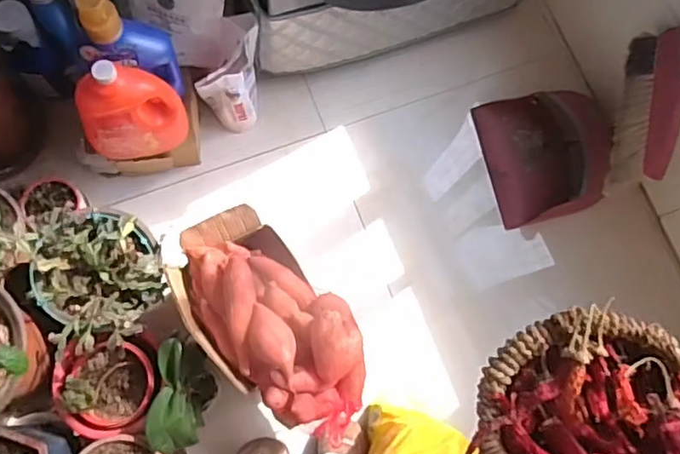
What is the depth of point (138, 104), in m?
0.972
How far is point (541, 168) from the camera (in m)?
1.153
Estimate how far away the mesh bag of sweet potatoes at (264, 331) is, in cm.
95.7
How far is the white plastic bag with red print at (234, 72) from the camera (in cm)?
118.7
